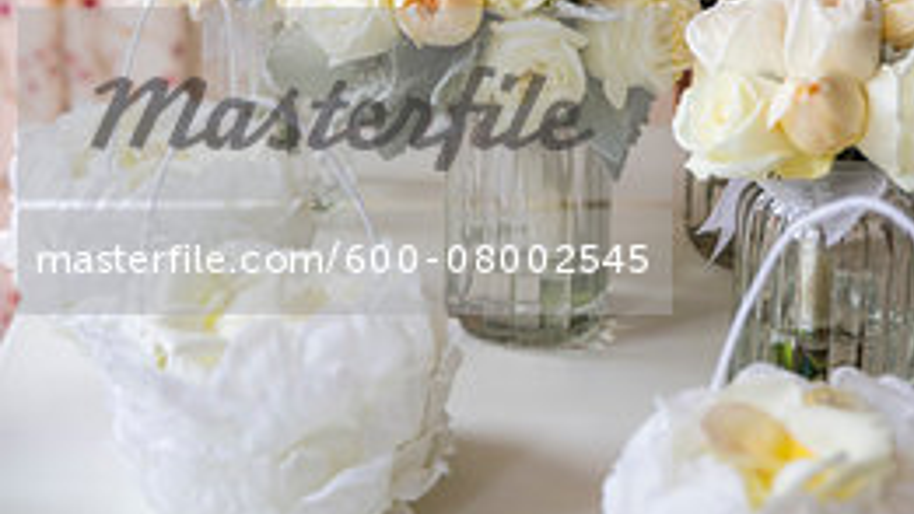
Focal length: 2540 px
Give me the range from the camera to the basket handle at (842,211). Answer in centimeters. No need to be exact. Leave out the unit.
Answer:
111
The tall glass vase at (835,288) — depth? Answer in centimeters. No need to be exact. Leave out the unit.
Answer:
123
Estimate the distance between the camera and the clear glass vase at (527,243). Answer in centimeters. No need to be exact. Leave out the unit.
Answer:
128
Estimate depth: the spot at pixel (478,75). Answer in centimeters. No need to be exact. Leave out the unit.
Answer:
120
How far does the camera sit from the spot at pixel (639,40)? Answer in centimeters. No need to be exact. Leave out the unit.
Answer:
119
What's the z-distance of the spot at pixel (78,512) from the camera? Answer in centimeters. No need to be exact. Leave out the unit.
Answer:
110
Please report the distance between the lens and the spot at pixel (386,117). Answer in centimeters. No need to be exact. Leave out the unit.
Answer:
121
